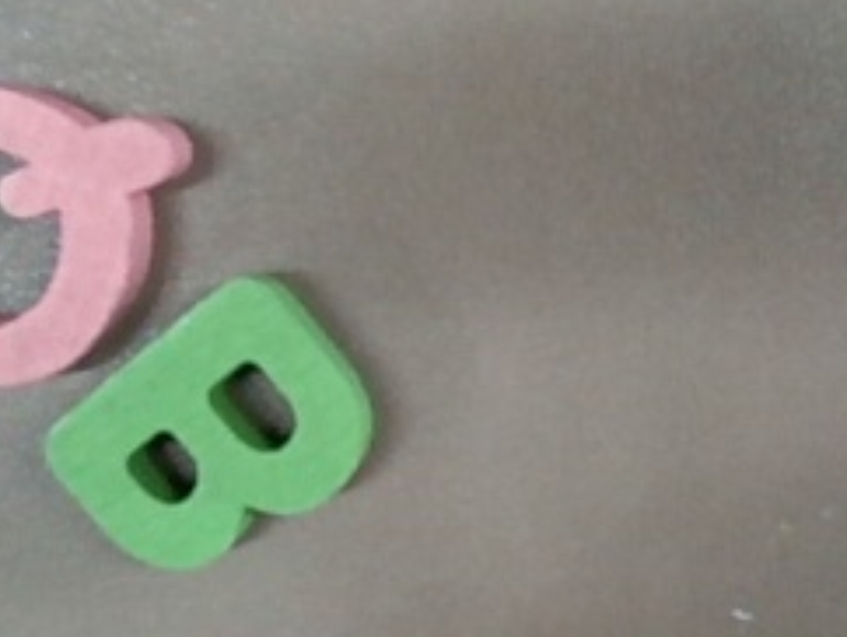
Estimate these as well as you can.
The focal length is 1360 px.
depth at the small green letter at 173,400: 14.4 centimeters
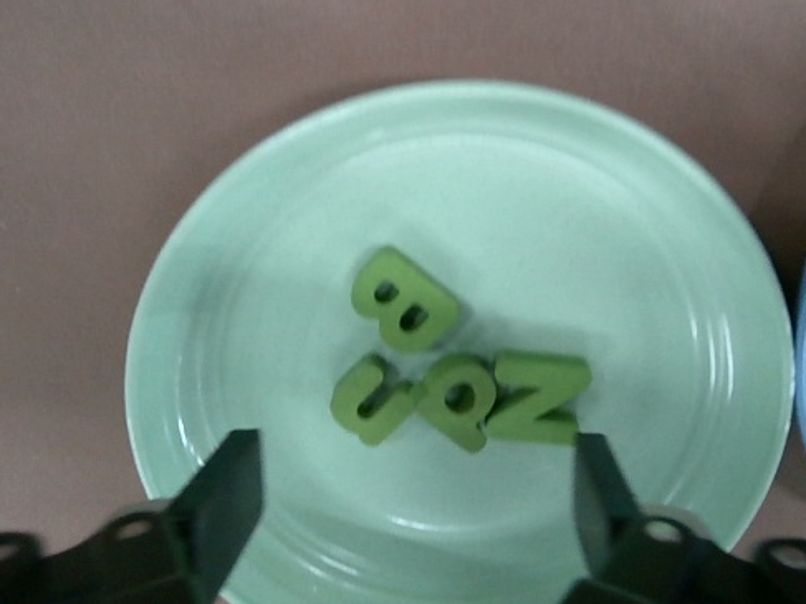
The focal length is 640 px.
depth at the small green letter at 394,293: 19.6 centimeters
